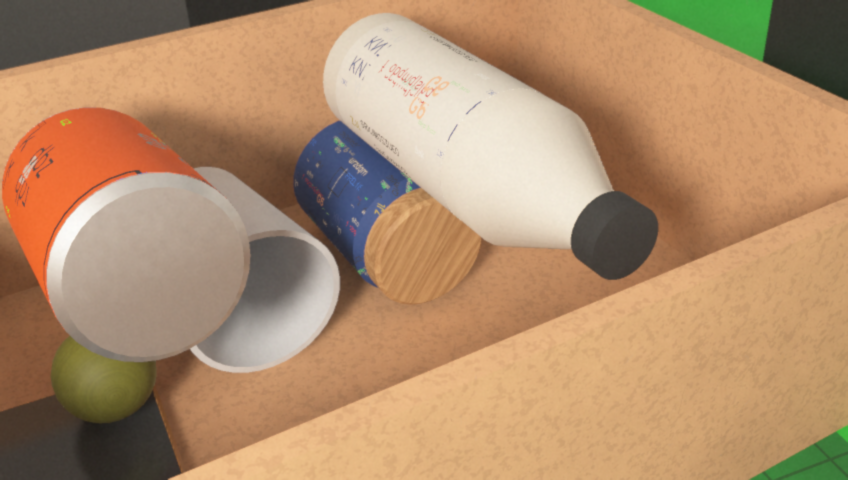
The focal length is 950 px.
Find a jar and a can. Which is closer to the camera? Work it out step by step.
Jar: at (382, 218), depth ~ 44.8 cm
Can: at (123, 235), depth ~ 33.1 cm
Depths: 33.1 < 44.8
Answer: can
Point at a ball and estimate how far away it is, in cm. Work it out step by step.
Pixel: (99, 383)
Opposite edges: (51, 370), (147, 398)
Size in pixels = sqrt((147 - 51)**2 + (398 - 370)**2) = 100 px
Real size ~ 4.0 cm
Distance from the camera = focal length * real size / size in pixels = 950 * 4.0 / 100 = 38.0 cm
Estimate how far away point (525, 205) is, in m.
0.356
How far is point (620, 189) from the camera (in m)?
0.542
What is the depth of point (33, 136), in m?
0.395
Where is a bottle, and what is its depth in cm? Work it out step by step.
Pixel: (484, 145)
Opposite edges: (454, 214), (528, 86)
Size in pixels = sqrt((528 - 454)**2 + (214 - 86)**2) = 148 px
Real size ~ 6.0 cm
Distance from the camera = focal length * real size / size in pixels = 950 * 6.0 / 148 = 38.5 cm
